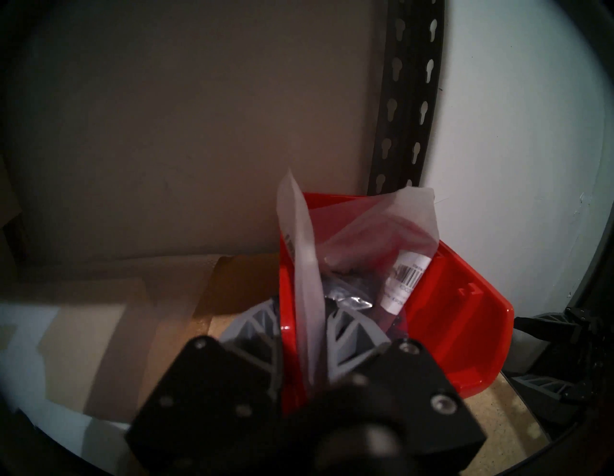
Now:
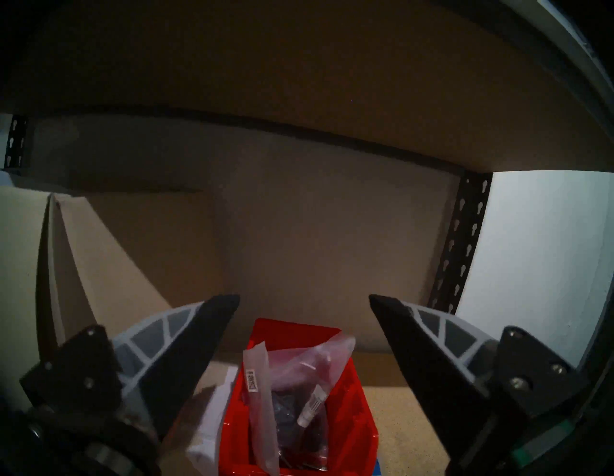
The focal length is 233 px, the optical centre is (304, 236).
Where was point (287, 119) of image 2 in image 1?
out of view
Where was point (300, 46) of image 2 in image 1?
out of view
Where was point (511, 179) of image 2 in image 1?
out of view
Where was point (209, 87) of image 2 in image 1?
out of view
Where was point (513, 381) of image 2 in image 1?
on the gripper
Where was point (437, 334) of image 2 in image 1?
on the gripper
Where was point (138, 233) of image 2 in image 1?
out of view
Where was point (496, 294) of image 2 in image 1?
[491, 136]
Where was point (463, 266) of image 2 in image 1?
[429, 62]
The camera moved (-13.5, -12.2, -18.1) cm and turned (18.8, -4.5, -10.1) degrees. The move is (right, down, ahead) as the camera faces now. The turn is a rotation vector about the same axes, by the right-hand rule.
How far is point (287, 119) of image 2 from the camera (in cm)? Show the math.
In image 1: out of view, so can't triangulate
Estimated depth ~ 30.3 cm
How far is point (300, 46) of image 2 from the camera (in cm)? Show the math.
In image 1: out of view, so can't triangulate
Estimated depth ~ 12.3 cm
